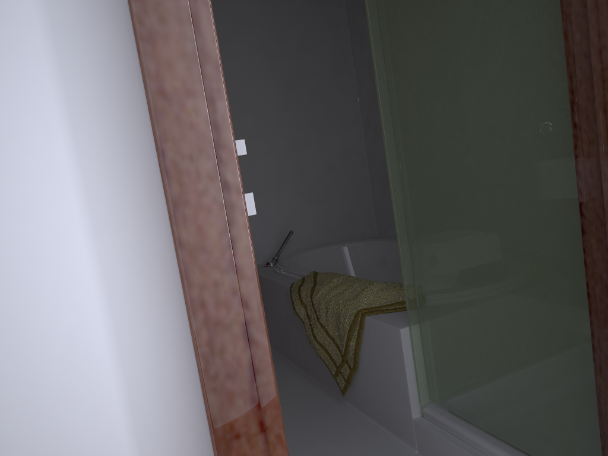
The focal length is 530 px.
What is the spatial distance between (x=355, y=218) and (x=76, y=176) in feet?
10.6

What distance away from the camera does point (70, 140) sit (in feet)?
1.78

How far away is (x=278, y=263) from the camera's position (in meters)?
3.16

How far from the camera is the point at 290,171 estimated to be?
138 inches

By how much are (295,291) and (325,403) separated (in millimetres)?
533

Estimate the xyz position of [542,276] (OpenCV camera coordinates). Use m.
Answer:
(0.58, 0.12, 1.27)

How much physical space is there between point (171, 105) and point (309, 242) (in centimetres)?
308

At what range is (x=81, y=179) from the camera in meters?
0.55

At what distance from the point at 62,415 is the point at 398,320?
4.82 ft

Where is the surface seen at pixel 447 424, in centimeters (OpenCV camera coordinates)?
(47, 64, 170)

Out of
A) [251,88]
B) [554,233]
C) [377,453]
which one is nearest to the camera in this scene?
[554,233]

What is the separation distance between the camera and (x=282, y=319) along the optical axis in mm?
2864

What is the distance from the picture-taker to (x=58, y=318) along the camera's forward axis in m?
0.55

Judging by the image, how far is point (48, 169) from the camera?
1.76 feet

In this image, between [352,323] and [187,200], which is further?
[352,323]

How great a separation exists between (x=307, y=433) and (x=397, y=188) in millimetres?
1056

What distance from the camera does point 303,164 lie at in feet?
11.6

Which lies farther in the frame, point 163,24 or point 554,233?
point 554,233

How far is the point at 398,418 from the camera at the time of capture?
75.5 inches

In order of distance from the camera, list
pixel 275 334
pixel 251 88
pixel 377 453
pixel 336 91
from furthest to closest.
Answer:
pixel 336 91
pixel 251 88
pixel 275 334
pixel 377 453

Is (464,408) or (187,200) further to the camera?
(464,408)

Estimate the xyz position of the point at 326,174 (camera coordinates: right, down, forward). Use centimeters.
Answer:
(16, -37, 362)

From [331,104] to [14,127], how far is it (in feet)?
10.5
